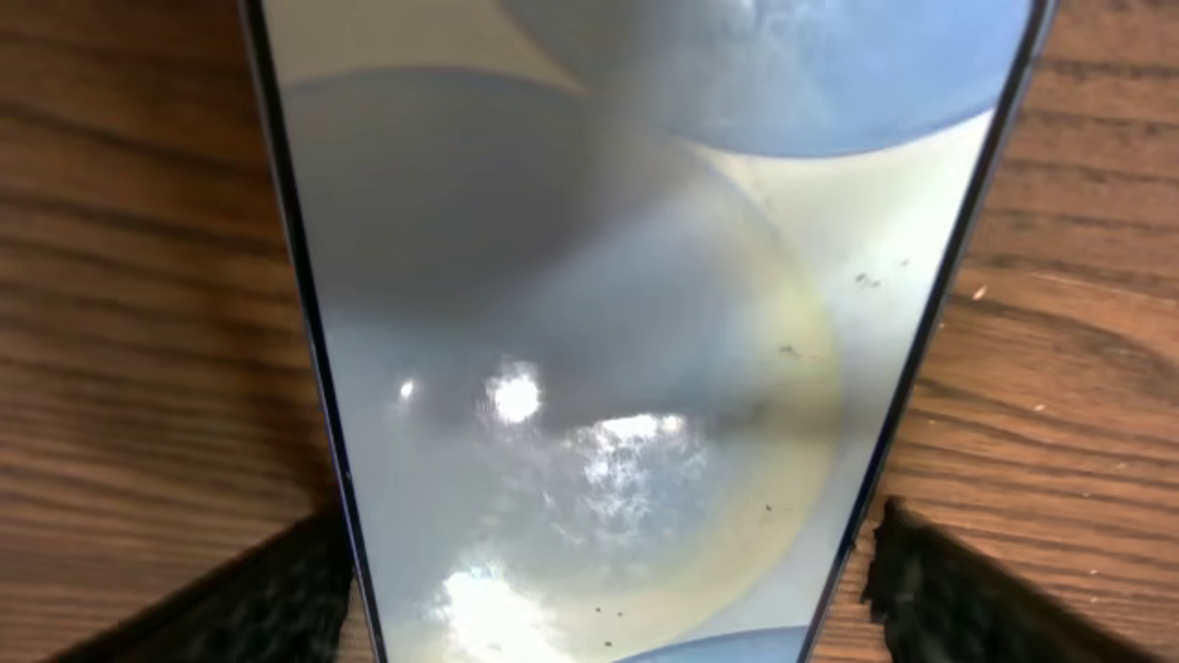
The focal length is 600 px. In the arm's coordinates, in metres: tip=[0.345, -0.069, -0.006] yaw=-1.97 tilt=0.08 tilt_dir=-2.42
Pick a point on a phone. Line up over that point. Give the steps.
Phone: pixel (632, 196)
Where the gripper would land: (585, 544)
Gap right in the picture ≈ 0.004 m
Gap up in the picture ≈ 0.057 m
Picture right, in the arm's axes = (cos(yaw), sin(yaw)) = (cos(-1.97), sin(-1.97)) = (-0.389, -0.921)
Picture up, in the arm's axes = (-sin(yaw), cos(yaw)) = (0.921, -0.389)
Move = gap right × picture right + gap up × picture up = 0.004 × (-0.389, -0.921) + 0.057 × (0.921, -0.389) = (0.051, -0.026) m
Goal = tip + move = (0.345, -0.069) + (0.051, -0.026) = (0.396, -0.095) m
Distance to move = √(0.051² + (-0.026)²) = 0.057 m
Lined up before moving (within 0.02 m)? 0.057 ≥ 0.02, so no
